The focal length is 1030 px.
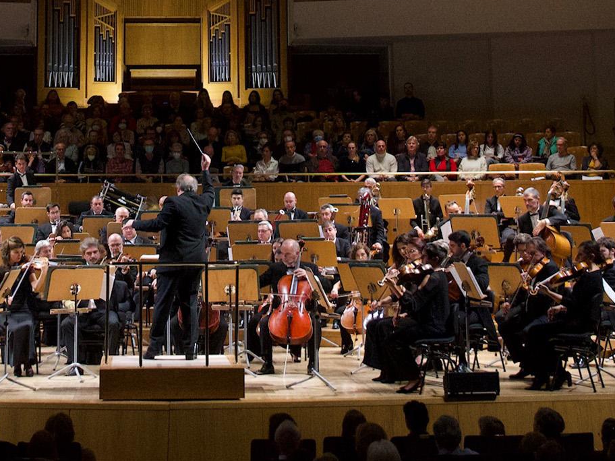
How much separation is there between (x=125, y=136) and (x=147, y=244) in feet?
13.8

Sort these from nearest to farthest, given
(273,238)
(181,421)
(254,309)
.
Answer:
(181,421) → (254,309) → (273,238)

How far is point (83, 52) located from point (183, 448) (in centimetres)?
1089

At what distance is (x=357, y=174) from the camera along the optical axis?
1286 centimetres

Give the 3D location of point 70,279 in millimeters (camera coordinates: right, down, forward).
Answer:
(-1668, 348, 7174)

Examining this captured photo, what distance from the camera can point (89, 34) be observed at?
16091 millimetres

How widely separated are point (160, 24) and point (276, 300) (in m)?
10.4

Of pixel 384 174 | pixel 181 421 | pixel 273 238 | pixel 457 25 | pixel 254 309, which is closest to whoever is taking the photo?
pixel 181 421

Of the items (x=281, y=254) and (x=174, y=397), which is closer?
(x=174, y=397)

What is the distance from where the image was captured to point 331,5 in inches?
632

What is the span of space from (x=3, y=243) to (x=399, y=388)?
11.4 feet

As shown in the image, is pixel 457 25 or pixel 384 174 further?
pixel 457 25

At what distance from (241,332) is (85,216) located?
2.56 m

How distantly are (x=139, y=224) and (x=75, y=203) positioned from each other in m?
5.24

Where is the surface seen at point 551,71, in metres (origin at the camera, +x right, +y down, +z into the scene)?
(3.86, -2.56, 17.05)

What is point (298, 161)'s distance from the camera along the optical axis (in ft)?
42.8

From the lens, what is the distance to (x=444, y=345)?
23.7ft

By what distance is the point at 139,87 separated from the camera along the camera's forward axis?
1666 centimetres

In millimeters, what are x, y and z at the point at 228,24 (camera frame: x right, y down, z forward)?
(-1251, -3294, 16429)

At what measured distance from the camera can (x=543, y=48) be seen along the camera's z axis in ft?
55.9

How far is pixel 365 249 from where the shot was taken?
947 cm

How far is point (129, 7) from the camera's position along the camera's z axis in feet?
56.4

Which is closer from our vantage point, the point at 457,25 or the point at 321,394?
the point at 321,394
